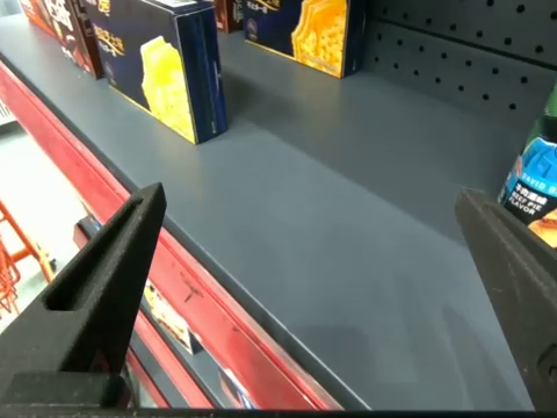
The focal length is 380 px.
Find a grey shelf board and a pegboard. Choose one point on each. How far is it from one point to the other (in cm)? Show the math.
Grey shelf board: pixel (312, 197), depth ≈ 29.1 cm
Pegboard: pixel (498, 86), depth ≈ 36.5 cm
Difference across the image ≈ 21.5 cm
Depth difference = 36.5 - 29.1 = 7.4 cm
Distance = √(difference across the image² + depth difference²) = √(21.5² + 7.4²) = 22.7 cm
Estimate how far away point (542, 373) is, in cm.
8.3
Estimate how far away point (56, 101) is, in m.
0.392
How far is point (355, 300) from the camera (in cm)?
23.0
